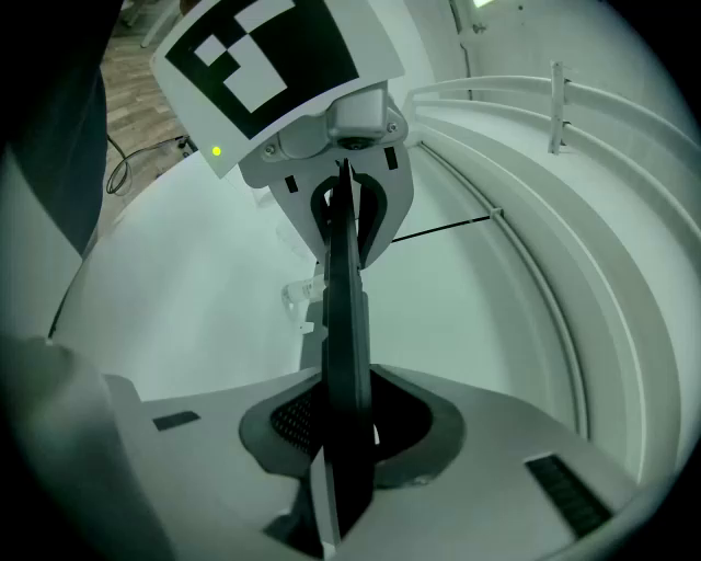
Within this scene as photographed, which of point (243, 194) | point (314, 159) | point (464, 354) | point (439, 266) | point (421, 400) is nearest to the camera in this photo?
point (421, 400)

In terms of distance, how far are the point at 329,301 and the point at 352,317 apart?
0.016 meters

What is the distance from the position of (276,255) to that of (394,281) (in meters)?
0.562

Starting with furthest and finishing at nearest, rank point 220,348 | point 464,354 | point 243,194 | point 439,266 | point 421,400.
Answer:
point 439,266
point 464,354
point 243,194
point 220,348
point 421,400

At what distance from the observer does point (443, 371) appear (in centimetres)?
53.0

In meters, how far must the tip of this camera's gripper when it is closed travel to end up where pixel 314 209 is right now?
0.111

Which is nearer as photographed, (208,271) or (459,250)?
(208,271)

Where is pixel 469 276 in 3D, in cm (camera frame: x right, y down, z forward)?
(55.6, -1.9, 68.7)

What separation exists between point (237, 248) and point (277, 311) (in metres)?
0.215

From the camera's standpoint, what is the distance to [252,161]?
82 millimetres

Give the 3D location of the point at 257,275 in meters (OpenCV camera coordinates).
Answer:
(-0.264, -0.015, 0.437)

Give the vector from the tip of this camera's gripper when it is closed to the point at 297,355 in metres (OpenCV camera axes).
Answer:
(-0.166, 0.188, 0.391)

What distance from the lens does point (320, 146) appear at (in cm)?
7.5

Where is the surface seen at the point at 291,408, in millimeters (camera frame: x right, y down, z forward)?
(-26, 56, 60)

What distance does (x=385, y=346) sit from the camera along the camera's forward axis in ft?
2.200

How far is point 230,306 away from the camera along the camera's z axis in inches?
13.39

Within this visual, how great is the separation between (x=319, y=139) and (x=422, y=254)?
2.861ft

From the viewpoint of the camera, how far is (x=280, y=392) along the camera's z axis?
6.5cm

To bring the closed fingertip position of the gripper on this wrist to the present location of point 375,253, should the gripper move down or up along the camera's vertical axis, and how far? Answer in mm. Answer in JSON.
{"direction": "up", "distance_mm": 79}

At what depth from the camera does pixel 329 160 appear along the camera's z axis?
93 millimetres

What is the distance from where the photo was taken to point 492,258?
68.3cm

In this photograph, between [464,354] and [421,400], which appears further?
[464,354]

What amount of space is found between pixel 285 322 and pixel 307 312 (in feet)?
0.340

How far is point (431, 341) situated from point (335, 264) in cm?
66.1

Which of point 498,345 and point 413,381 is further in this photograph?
point 498,345

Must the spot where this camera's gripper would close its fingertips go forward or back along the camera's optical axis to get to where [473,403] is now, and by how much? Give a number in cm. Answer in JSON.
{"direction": "back", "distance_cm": 5.8}

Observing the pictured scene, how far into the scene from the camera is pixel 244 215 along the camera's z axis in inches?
16.66
